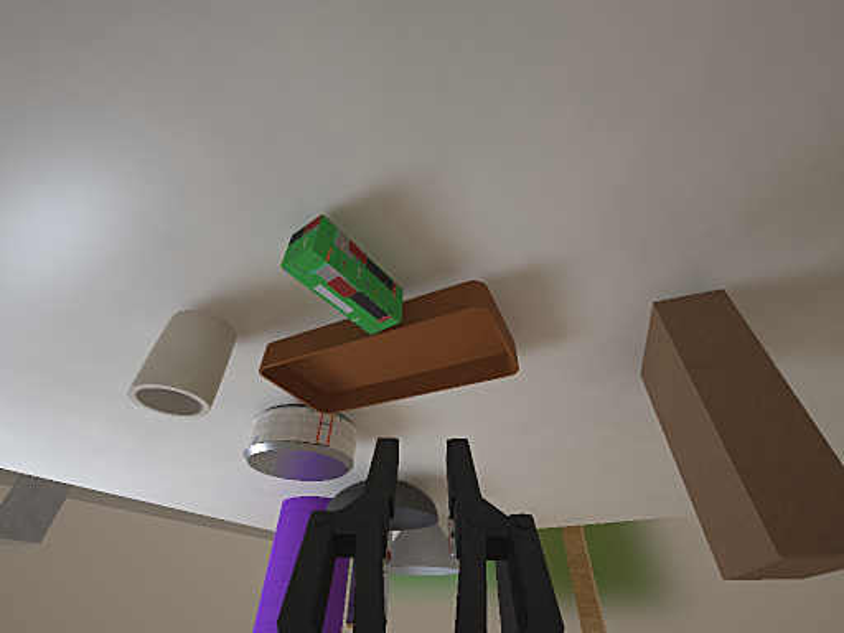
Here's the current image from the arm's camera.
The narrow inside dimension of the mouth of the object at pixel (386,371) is 0.064 meters.
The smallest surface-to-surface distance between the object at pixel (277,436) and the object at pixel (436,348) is 0.023 meters.
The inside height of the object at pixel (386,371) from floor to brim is 0.015 meters.
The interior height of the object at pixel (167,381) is 0.043 meters.
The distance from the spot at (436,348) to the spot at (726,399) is 0.138 meters.
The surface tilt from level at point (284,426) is 90 deg.
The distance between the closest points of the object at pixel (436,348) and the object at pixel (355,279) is 0.005 meters.
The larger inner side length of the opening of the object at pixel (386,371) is 0.138 meters.
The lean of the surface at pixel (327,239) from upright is 0 deg.
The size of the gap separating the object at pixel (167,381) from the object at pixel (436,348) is 0.016 meters.
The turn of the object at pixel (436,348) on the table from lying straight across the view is 25 deg.
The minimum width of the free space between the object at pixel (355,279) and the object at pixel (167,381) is 0.079 meters.
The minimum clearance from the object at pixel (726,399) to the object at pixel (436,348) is 0.072 meters.
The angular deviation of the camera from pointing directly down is 51 deg.
